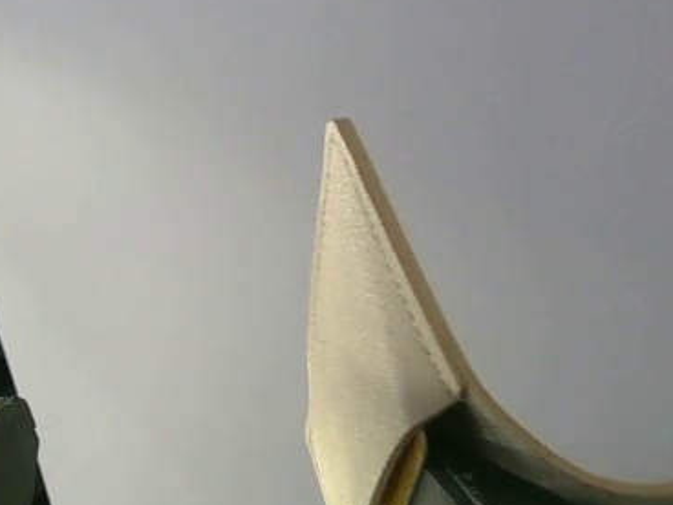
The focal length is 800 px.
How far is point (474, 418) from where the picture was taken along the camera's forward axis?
0.363 feet

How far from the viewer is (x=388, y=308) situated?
116 mm

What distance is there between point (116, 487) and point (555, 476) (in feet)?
2.86

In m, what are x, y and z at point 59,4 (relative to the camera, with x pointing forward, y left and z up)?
(0.758, 0.269, 0.240)

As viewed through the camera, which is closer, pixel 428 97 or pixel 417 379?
pixel 417 379

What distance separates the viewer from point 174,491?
855mm

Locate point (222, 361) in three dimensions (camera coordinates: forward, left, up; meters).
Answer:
(0.787, 0.116, -0.110)

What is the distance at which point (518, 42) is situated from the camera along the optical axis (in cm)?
61.8

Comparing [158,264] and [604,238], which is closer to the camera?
[604,238]

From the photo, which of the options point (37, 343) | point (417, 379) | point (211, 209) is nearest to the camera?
point (417, 379)

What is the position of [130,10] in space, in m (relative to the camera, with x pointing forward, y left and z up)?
(0.730, 0.191, 0.223)

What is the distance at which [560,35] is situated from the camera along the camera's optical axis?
0.61m

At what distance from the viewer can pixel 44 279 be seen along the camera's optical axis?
853 millimetres

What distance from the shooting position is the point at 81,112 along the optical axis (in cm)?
77.8

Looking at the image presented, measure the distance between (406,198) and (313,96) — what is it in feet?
0.38

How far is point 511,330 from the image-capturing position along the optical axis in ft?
2.20

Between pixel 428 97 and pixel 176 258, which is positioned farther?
pixel 176 258

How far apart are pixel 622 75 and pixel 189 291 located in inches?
16.67

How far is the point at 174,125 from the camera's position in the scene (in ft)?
2.43

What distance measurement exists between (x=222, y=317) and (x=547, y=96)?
1.165ft

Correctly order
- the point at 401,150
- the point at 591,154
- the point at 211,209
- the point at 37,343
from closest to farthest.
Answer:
the point at 591,154 → the point at 401,150 → the point at 211,209 → the point at 37,343

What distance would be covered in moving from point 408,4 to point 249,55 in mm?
144

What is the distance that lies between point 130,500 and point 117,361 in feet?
0.58
